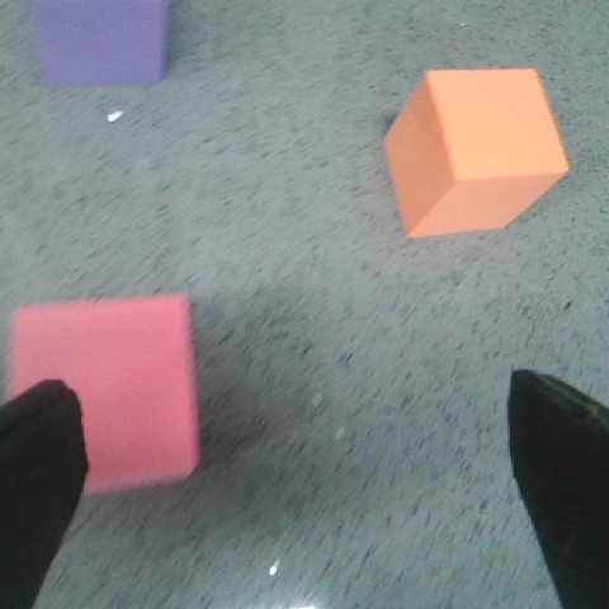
Okay, the purple cube at (100, 37) versus the red cube at (105, 388): which one's closer to the camera? Answer in a sentence.
Weighing the purple cube at (100, 37) against the red cube at (105, 388) for camera distance, the nearer is the red cube.
Would the orange cube at (475, 150) go between two walls 20 cm apart? (Y/N)
Y
What's the length of the vector from the red cube at (105, 388) to the purple cube at (100, 37)? Answer in a sentence.
Measured point to point, the red cube at (105, 388) and the purple cube at (100, 37) are 17.2 cm apart.
